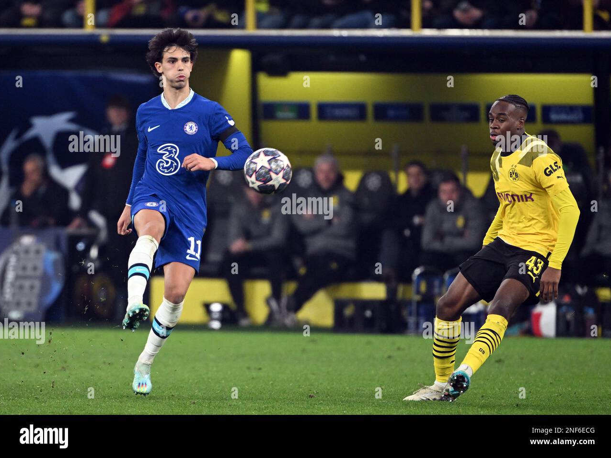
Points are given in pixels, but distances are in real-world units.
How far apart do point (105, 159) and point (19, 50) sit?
75.5 inches

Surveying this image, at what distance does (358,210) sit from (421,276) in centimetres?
129

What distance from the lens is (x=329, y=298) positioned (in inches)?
518

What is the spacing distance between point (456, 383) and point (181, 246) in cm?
185

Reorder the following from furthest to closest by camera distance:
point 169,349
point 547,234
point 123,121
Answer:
1. point 123,121
2. point 169,349
3. point 547,234

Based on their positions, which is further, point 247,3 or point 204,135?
point 247,3

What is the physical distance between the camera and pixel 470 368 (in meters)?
6.20

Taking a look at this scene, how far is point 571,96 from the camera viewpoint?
45.9 ft

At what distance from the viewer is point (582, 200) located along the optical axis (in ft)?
39.7

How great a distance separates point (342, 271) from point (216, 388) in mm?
5697

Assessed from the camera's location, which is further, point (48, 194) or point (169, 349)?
point (48, 194)

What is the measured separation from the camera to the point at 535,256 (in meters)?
6.55

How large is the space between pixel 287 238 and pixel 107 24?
3.25m

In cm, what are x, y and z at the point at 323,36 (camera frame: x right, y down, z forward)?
(20, -221, 1296)

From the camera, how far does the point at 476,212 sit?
12193 millimetres

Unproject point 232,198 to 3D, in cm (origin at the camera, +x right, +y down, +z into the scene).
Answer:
(-87, -37, 1353)

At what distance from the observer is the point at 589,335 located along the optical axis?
11.7 meters

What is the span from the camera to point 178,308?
6.80 m

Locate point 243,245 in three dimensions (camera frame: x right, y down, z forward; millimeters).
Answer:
(-709, 190, 12993)

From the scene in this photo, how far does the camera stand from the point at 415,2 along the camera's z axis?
505 inches

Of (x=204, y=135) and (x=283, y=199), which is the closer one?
(x=204, y=135)

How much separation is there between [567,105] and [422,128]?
1798 millimetres

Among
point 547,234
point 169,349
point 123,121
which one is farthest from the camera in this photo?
point 123,121
